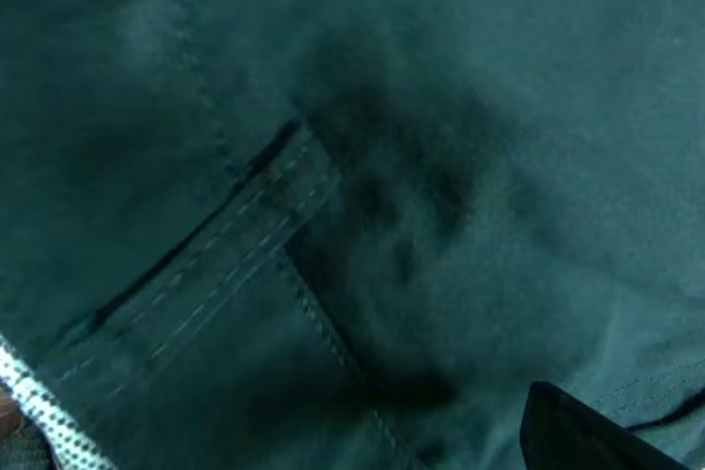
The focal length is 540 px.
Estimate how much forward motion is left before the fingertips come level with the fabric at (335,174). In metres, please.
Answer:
0.021 metres
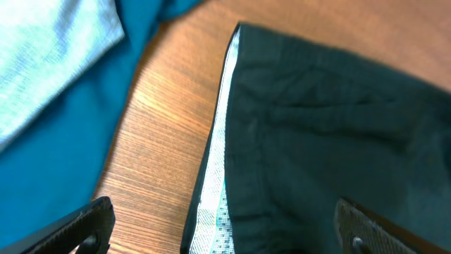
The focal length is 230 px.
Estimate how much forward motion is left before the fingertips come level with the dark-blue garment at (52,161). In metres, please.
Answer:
0.087 metres
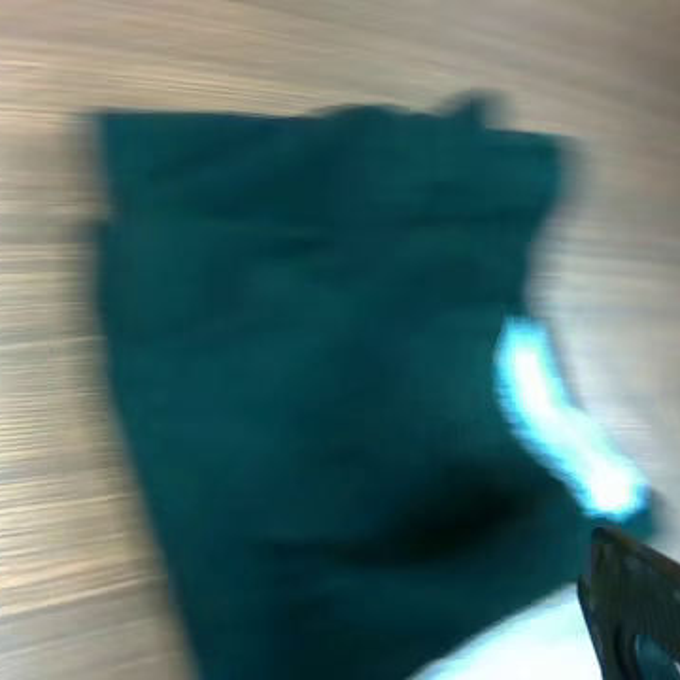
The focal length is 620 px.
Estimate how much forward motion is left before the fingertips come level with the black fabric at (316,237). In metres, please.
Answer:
0.243 metres
